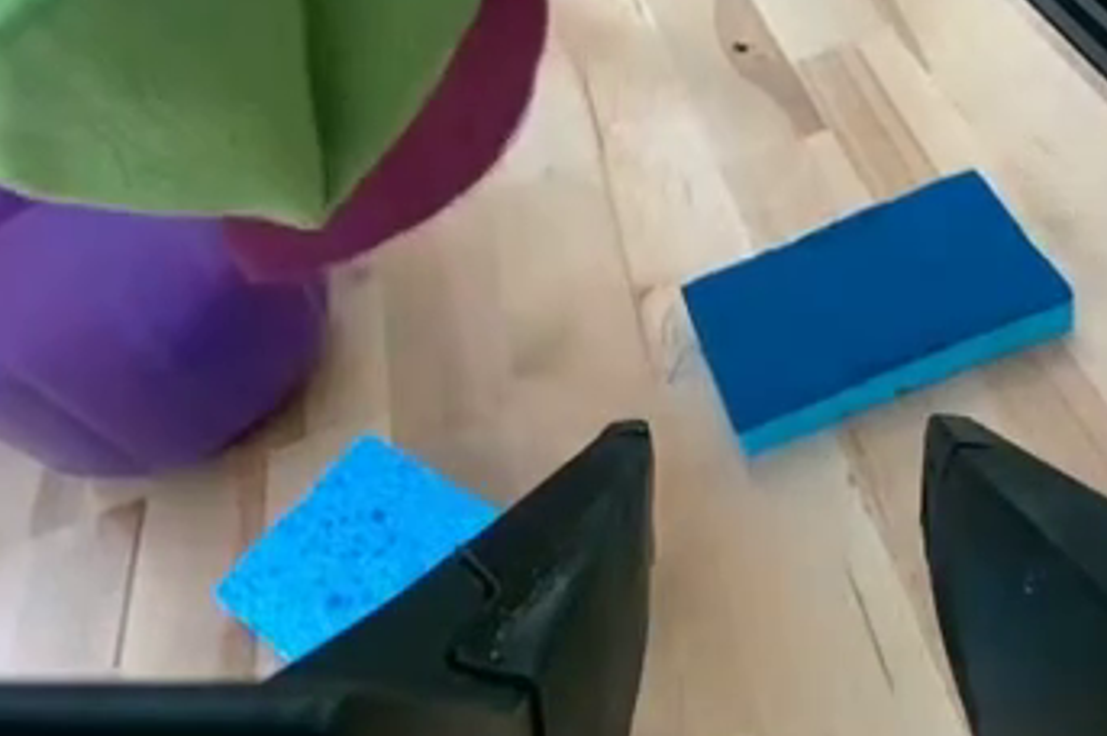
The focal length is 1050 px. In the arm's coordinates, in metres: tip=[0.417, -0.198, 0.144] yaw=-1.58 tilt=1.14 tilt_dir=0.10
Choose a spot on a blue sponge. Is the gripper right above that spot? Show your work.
Blue sponge: at (905, 295)
Where the gripper would land: below the image
Gap right in the image ≈ 0.020 m
Gap up in the image ≈ 0.153 m
Image right, in the arm's axes = (cos(yaw), sin(yaw)) = (cos(-1.58), sin(-1.58)) = (-0.009, -1.000)
Image up, in the arm's axes = (-sin(yaw), cos(yaw)) = (1.000, -0.009)
Move = gap right × image right + gap up × image up = 0.020 × (-0.009, -1.000) + 0.153 × (1.000, -0.009) = (0.153, -0.021) m
Target = tip + move = (0.417, -0.198) + (0.153, -0.021) = (0.570, -0.219) m
Length of the move = √(0.153² + (-0.021)²) = 0.154 m
Lined up (within 0.02 m)? 0.154 ≥ 0.02, so no
